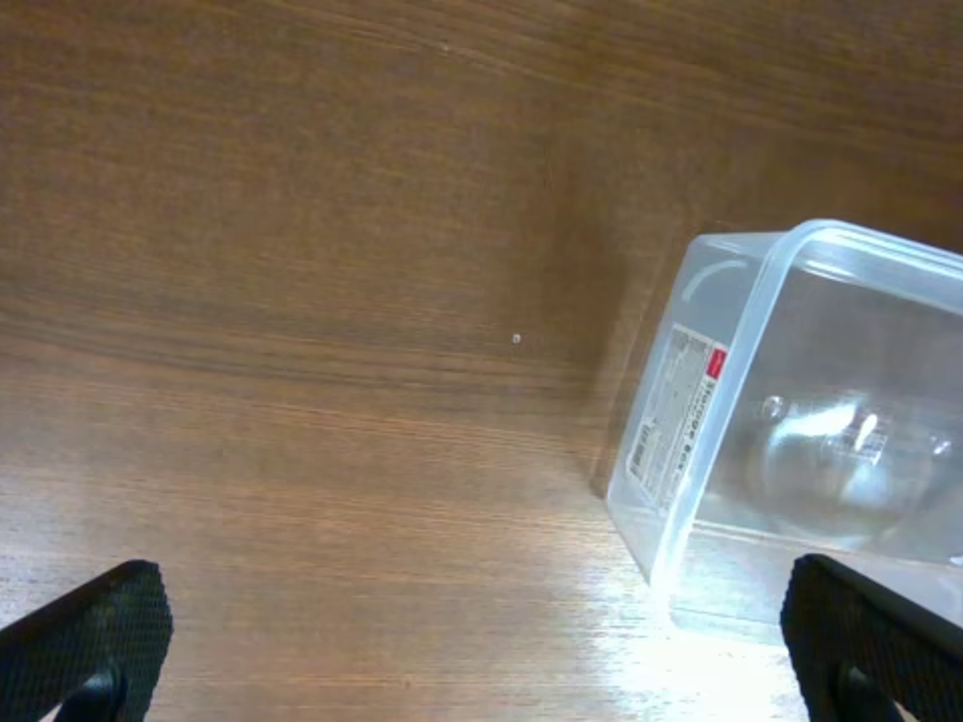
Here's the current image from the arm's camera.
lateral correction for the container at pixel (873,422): right
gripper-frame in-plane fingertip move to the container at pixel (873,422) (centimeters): right by 23.7 and down by 13.2
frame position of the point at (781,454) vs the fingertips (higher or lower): higher
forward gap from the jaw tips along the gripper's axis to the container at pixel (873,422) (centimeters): 26.5
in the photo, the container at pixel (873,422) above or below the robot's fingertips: above
